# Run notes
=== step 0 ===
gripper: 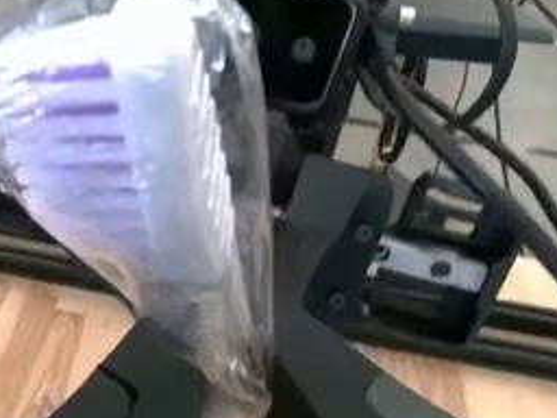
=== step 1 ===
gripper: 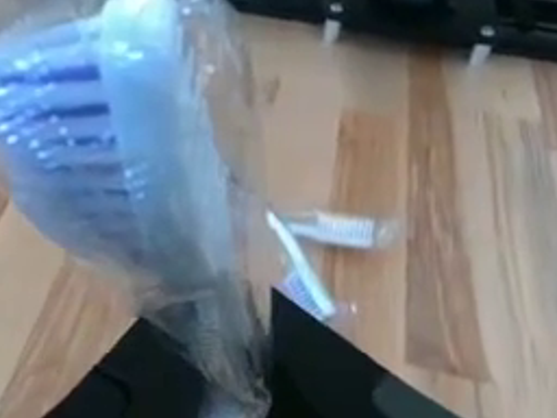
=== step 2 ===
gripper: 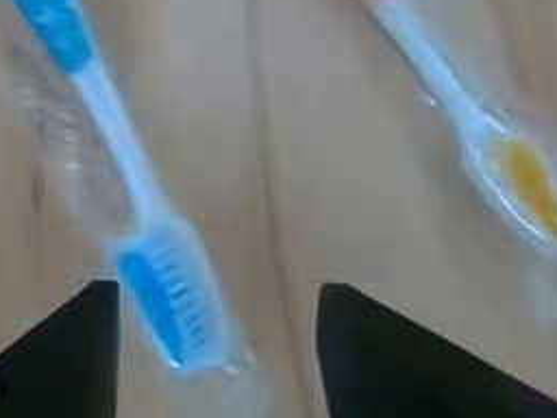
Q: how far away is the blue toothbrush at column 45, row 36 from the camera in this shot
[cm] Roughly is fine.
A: Around 14 cm.
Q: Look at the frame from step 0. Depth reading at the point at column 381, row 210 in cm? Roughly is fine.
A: Around 22 cm.
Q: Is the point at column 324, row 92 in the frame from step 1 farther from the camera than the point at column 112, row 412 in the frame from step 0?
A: Yes.
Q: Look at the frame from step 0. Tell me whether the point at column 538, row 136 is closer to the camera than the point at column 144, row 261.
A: No.
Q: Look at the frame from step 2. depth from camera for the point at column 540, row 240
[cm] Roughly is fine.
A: Around 17 cm.
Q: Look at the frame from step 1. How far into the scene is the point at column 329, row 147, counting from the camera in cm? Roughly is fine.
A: Around 45 cm.
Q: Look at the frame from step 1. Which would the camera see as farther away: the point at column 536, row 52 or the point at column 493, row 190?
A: The point at column 536, row 52.
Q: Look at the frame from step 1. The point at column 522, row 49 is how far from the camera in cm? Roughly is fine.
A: Around 55 cm.
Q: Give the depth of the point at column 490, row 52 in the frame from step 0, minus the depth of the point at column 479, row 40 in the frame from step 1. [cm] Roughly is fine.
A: 48 cm.
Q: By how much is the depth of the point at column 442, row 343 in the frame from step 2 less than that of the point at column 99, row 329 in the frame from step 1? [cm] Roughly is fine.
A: 25 cm.
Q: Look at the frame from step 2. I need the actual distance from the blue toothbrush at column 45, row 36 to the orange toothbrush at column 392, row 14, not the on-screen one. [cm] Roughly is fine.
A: Around 7 cm.
